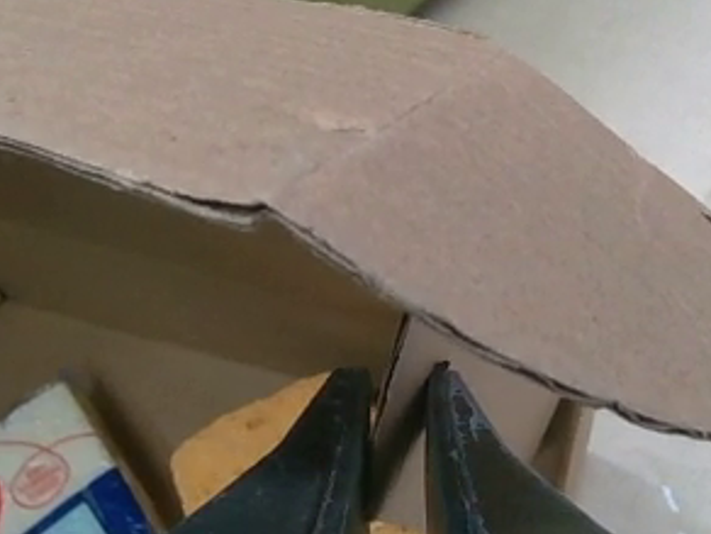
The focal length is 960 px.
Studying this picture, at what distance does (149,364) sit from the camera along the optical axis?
355 millimetres

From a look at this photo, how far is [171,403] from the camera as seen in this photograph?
1.128ft

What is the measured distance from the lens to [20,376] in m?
0.368

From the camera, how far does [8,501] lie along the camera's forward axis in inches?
12.59

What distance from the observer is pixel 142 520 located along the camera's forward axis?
305 mm

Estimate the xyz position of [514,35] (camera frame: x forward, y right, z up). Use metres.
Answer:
(0.429, 0.072, 0.104)

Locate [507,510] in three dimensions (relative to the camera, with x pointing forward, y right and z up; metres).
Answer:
(0.089, 0.014, -0.023)

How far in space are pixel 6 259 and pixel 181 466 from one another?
0.342 ft

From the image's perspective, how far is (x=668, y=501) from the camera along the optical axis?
1.023 feet

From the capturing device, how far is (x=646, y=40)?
413 millimetres

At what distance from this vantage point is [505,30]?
1.414ft

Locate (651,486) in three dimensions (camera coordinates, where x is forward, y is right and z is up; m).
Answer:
(0.316, 0.099, -0.074)

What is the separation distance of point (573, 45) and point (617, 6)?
3.0cm

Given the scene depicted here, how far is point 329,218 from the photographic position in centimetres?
8.9
